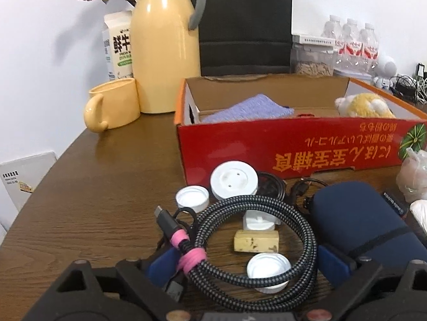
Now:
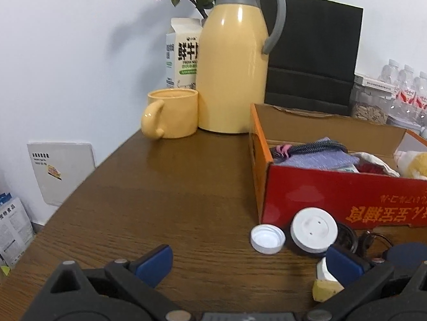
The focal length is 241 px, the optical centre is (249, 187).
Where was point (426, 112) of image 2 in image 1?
[377, 62]
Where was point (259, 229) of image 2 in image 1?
[184, 191]
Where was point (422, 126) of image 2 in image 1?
[375, 76]
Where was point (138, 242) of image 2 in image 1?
[82, 224]
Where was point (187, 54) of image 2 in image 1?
[122, 45]
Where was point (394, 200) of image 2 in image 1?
[323, 142]
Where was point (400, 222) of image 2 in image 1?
[339, 165]
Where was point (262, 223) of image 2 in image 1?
[188, 185]
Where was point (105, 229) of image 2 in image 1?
[56, 219]
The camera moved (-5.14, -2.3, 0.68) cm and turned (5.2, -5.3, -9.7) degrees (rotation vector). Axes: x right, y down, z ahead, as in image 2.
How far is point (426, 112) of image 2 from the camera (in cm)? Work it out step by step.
Same point in image 1: (377, 62)
Lens distortion: too large to triangulate
Depth by eye ≈ 59.7 cm
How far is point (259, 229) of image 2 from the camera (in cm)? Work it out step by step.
Same point in image 1: (184, 191)
Lens distortion: small
With the camera's turn undone = (184, 191) rotated by (-5.2, 5.3, 9.7) degrees = (206, 204)
Parallax in x = 206 − 259 = -53 px
Pixels from centre = 206 − 249 = -43 px
Depth = (focal length × move right − pixels from centre × move ahead) ÷ parallax = (241 × (-5.14) − (-43) × 0.68) ÷ (-53) = (-1238.74 − (-29.24)) ÷ (-53) = -1209.5 ÷ (-53) = 22.8 cm
